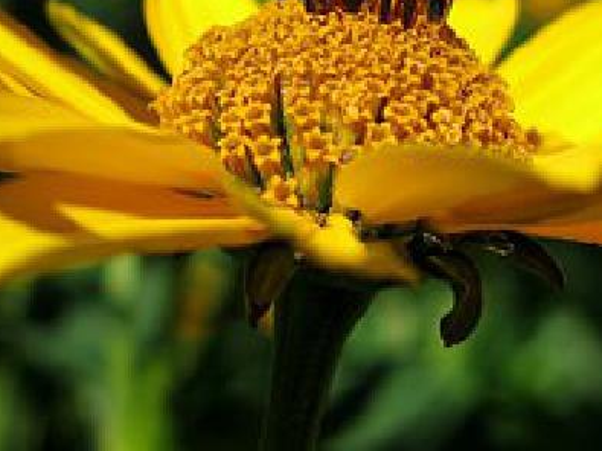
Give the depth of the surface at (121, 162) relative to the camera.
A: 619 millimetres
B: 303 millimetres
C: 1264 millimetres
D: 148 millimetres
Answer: D: 148 millimetres
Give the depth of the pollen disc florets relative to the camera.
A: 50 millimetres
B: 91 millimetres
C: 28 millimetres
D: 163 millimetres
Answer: D: 163 millimetres
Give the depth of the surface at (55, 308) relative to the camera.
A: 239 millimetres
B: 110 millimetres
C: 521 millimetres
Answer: A: 239 millimetres
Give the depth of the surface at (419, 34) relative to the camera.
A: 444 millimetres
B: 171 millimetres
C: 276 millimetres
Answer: B: 171 millimetres
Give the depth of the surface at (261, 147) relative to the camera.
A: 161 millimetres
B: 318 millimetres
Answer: A: 161 millimetres
